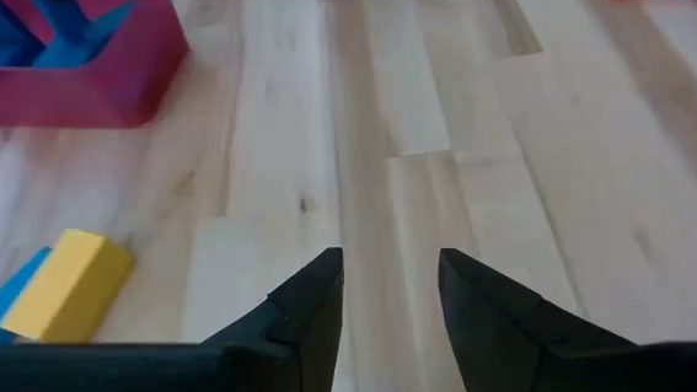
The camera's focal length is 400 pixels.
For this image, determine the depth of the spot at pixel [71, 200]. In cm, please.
29.3 centimeters
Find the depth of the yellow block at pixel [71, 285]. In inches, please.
8.7 inches
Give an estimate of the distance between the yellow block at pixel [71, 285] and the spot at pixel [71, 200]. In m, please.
0.098 meters
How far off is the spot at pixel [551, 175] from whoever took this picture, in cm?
24.6 centimeters
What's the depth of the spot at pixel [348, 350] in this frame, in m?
0.210 meters
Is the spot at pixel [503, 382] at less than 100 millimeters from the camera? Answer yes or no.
yes
